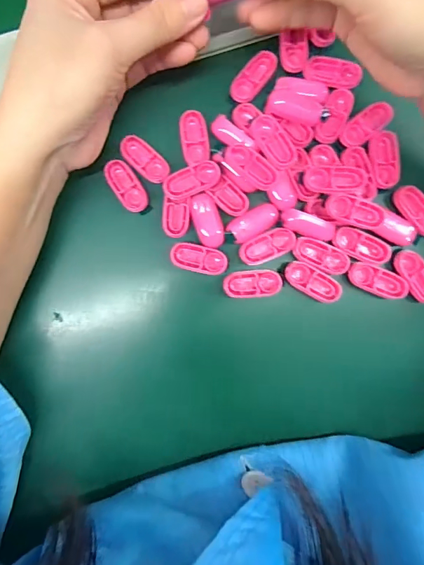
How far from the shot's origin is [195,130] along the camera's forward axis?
0.801 ft

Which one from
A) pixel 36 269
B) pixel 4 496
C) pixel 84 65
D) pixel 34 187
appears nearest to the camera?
pixel 84 65

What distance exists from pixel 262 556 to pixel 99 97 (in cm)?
21.5

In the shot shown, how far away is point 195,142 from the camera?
0.24 metres

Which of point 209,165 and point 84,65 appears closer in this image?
point 84,65

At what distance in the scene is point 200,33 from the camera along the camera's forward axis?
0.20 m

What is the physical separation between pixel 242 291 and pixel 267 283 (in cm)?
1.6

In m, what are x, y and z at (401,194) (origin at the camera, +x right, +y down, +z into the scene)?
(0.115, -0.055, 0.258)

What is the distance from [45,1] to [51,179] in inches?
3.18

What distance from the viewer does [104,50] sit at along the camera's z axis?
0.555 feet

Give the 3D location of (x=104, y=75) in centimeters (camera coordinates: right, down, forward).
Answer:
(-4.8, -9.3, 17.3)

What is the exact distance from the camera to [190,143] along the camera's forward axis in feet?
0.80

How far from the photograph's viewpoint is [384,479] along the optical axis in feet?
0.78

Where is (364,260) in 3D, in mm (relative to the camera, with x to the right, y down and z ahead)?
(91, -15, 255)

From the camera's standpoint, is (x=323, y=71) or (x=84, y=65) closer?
(x=84, y=65)

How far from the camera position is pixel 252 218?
9.77 inches

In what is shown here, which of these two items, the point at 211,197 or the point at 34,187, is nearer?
the point at 34,187

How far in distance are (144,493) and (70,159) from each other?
0.19 meters

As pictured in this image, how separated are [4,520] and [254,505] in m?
0.14

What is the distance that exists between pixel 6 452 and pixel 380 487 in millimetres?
202

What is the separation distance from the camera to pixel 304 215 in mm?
251

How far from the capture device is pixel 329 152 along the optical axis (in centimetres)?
25.1

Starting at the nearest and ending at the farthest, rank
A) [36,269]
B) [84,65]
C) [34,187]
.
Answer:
[84,65]
[34,187]
[36,269]
